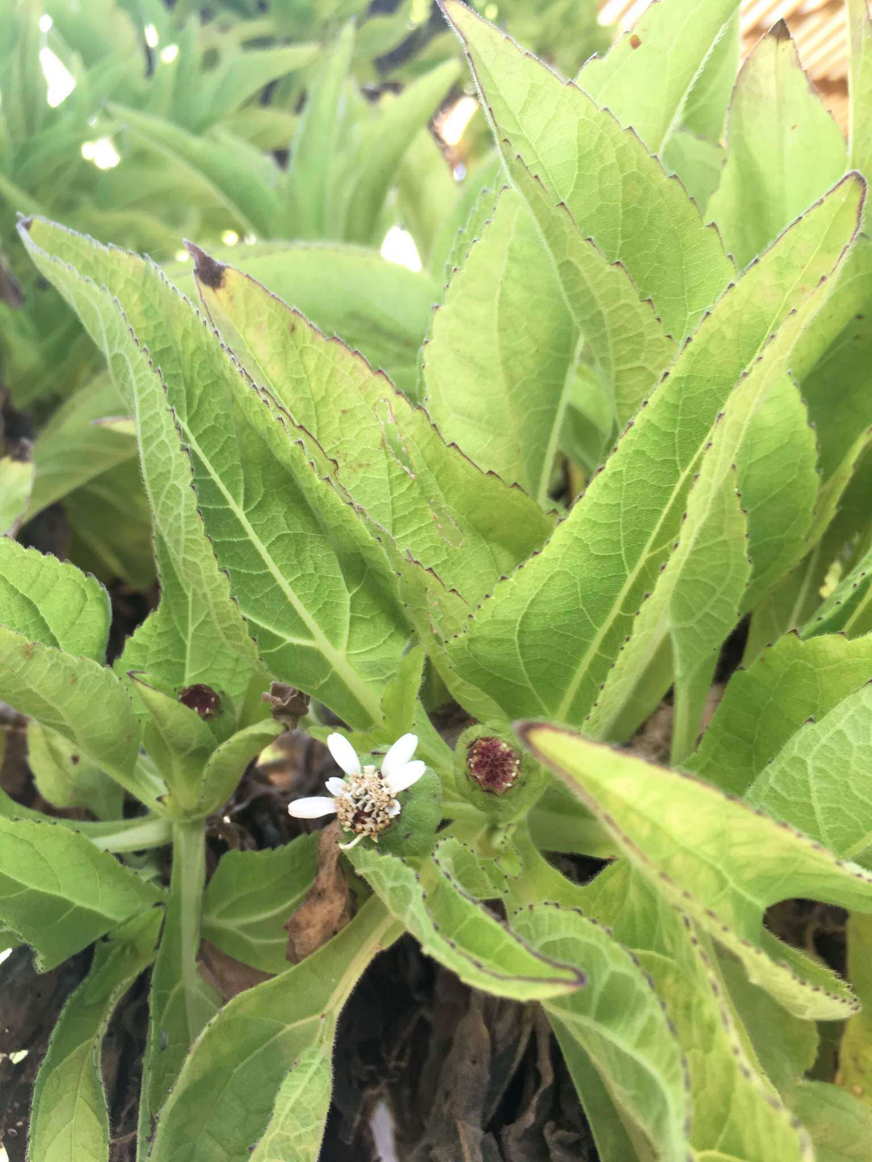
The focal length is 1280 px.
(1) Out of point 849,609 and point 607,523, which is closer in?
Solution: Point 607,523.
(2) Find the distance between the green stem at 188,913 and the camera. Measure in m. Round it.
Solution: 0.22 m.
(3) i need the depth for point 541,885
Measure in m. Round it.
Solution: 0.20 m.
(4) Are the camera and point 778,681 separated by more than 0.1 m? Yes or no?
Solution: Yes.
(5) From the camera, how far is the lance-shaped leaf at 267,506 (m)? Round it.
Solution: 0.20 m.
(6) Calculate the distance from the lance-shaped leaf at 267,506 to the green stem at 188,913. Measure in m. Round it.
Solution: 0.08 m.
